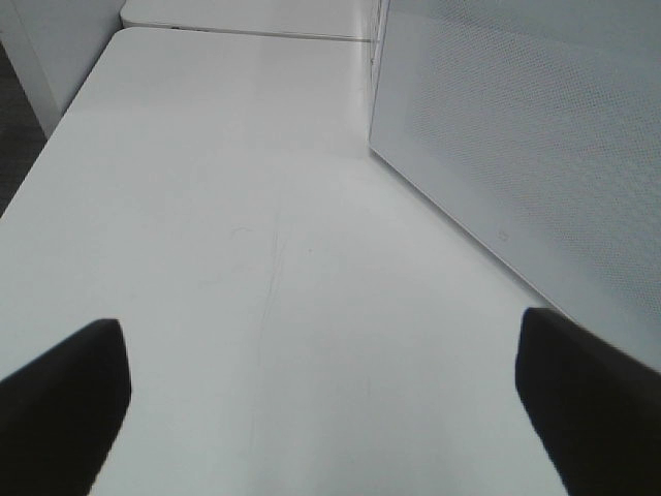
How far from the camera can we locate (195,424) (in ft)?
1.165

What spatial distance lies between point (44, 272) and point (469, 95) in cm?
37.8

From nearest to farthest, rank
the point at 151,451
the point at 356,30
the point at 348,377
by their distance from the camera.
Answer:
the point at 151,451 → the point at 348,377 → the point at 356,30

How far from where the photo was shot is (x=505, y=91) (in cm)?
37.0

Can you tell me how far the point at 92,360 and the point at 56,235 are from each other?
1.338 ft

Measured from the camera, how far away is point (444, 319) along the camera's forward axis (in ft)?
1.375

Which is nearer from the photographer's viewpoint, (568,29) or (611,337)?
(568,29)

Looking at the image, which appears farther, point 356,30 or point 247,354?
point 356,30

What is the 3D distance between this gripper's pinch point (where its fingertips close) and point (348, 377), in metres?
0.274

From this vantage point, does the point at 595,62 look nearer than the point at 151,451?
Yes

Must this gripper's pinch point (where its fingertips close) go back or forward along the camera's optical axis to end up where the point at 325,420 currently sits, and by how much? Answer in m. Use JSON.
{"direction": "forward", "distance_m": 0.239}

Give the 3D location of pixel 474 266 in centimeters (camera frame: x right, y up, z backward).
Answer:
(13.1, -3.6, -45.8)

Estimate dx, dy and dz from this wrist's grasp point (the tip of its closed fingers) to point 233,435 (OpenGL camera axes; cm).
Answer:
(-6.5, -11.2, -23.0)

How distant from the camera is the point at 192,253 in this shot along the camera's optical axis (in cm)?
45.3

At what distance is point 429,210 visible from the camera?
500 millimetres

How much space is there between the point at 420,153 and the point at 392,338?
17.8cm

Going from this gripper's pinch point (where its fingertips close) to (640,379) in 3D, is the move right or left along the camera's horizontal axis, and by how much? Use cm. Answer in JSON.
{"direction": "right", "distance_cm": 5.3}

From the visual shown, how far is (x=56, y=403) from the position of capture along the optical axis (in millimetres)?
91

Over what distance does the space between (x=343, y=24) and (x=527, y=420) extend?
0.578m

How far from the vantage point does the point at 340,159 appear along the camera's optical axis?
545mm

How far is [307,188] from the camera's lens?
514 millimetres

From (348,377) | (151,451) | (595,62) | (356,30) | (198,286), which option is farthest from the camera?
(356,30)

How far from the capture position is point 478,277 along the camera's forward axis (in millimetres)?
449

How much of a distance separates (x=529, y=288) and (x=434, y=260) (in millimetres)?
83

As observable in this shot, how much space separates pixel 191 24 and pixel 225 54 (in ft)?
0.298

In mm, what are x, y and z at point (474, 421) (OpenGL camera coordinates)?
(104, -139, -365)

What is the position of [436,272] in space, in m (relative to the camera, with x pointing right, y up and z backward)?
(0.096, -0.041, -0.451)
